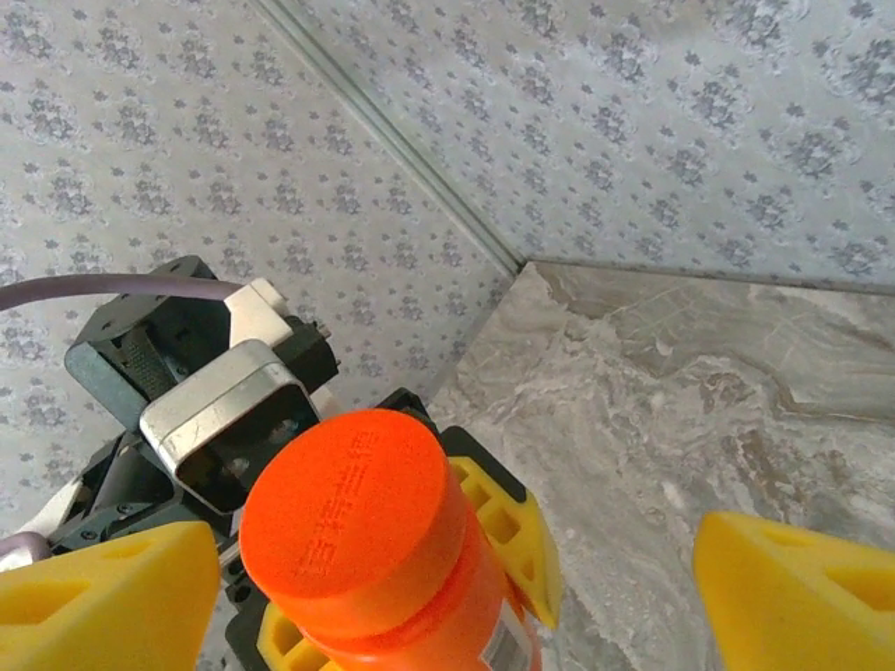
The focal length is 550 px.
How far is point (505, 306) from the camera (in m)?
0.903
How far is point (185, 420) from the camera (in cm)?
14.9
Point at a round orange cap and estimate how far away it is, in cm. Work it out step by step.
Pixel: (353, 530)
Endpoints: (276, 605), (439, 443)
Size in the image = √((439 − 276)² + (605 − 443)²) = 230 px
Actual size ≈ 4.7 cm
Depth = focal length × actual size ÷ size in the image = 550 × 4.7 ÷ 230 = 11.2 cm
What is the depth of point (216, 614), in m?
0.831
